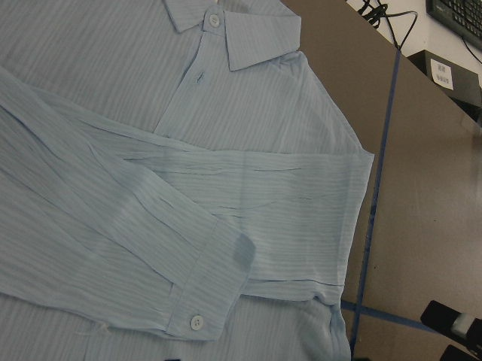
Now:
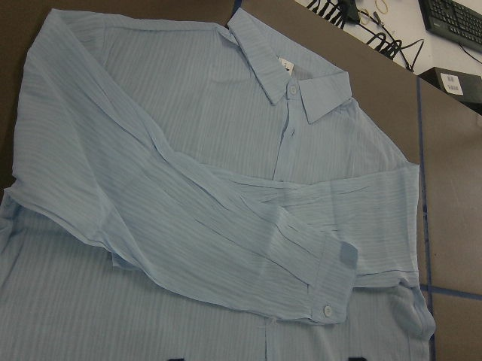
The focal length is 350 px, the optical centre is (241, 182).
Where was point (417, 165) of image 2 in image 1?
[372, 155]
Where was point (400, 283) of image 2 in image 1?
[315, 298]
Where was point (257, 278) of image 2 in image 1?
[88, 264]
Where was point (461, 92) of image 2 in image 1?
[451, 87]
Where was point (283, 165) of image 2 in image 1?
[174, 116]
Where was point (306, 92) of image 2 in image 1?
[235, 28]
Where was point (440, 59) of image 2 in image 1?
[436, 46]
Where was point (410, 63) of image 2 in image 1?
[399, 41]
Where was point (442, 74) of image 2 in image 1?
[432, 61]
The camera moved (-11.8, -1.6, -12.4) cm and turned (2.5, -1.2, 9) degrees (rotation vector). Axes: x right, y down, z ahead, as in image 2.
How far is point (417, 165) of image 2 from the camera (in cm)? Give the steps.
Match in image 1: (372, 155)
Lens distortion: small
With the camera's turn undone = (372, 155) rotated by (-2.5, 1.2, -9) degrees = (375, 149)
Parallax in x = 375 − 417 = -42 px
Pixels from centre = 375 − 241 = 134 px
Depth = (focal length × move right − pixels from centre × move ahead) ÷ parallax = (350 × (-11.8) − 134 × (-12.4)) ÷ (-42) = (-4130 − (-1661.6)) ÷ (-42) = -2468.4 ÷ (-42) = 58.8 cm
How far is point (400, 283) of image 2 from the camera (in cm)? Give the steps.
Match in image 1: (315, 298)
Lens distortion: small
With the camera's turn undone = (315, 298) rotated by (-2.5, 1.2, -9) degrees = (343, 302)
Parallax in x = 343 − 400 = -57 px
Pixels from centre = 343 − 241 = 102 px
Depth = (focal length × move right − pixels from centre × move ahead) ÷ parallax = (350 × (-11.8) − 102 × (-12.4)) ÷ (-57) = (-4130 − (-1264.8)) ÷ (-57) = -2865.2 ÷ (-57) = 50.3 cm
